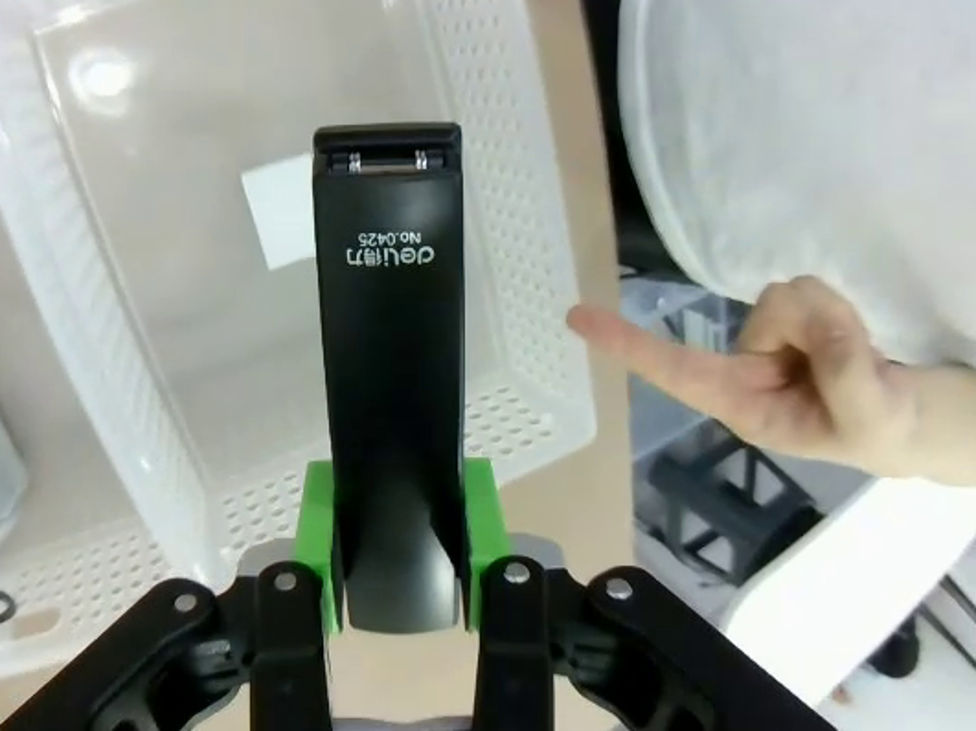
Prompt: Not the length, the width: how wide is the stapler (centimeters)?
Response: 2.8 cm

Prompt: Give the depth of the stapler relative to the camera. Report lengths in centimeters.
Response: 13.4 cm

